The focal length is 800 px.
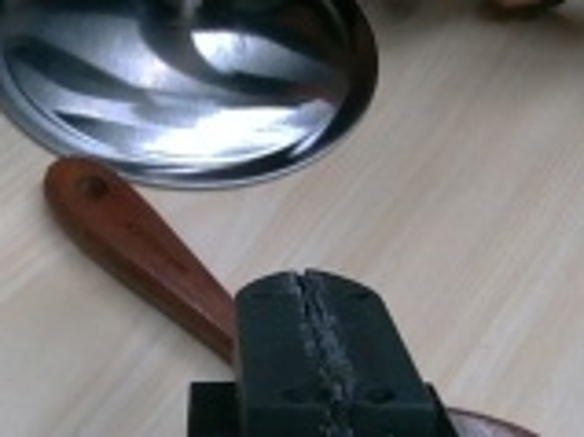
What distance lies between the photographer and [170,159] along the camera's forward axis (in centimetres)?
26.1

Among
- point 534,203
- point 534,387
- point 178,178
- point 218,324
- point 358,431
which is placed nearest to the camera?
point 358,431

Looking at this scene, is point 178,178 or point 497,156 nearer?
point 178,178

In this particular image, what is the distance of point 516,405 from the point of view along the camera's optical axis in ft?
0.762

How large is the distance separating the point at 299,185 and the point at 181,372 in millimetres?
82

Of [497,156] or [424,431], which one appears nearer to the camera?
[424,431]

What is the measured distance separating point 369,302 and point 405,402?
1.11 inches

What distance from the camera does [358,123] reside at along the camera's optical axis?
11.57 inches

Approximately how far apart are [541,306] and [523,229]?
3.1 cm

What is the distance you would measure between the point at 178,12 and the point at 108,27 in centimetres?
2.6

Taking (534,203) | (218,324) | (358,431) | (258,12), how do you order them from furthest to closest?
(258,12) > (534,203) > (218,324) > (358,431)

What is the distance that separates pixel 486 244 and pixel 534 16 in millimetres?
131

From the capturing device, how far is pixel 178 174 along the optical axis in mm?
258

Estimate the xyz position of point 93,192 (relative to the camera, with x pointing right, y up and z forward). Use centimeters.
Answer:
(-6.1, 0.8, 24.1)

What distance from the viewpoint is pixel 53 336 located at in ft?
0.715

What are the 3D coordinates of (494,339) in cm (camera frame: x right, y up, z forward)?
(6.1, -3.7, 24.6)

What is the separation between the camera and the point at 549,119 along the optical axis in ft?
1.031

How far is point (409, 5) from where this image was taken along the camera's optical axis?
34.3 centimetres

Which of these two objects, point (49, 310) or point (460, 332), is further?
point (460, 332)

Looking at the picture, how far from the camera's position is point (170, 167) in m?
0.260

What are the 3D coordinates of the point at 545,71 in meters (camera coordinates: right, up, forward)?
(0.100, 0.058, 0.331)

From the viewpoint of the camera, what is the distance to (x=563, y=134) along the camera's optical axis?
1.019ft

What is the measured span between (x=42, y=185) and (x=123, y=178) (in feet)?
0.087
